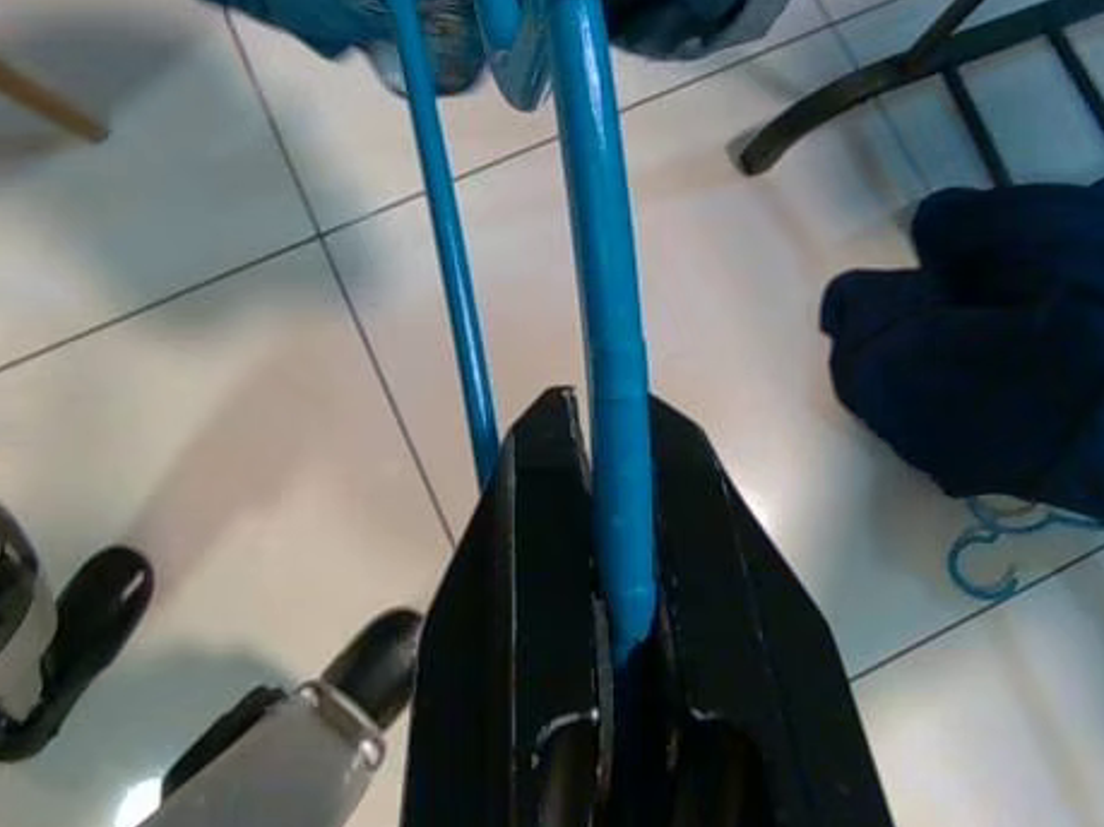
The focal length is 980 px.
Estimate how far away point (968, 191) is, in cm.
82.4
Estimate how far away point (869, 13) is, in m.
0.907
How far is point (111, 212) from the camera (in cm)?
88.7
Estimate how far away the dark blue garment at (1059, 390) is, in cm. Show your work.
True size ≈ 25.2 cm
Endpoints: (1028, 185), (1078, 511)
Apparent size = √((1078 - 1028)² + (511 - 185)²) = 330 px
Distance from the camera = focal length × true size / apparent size = 980 × 25.2 / 330 = 74.8 cm
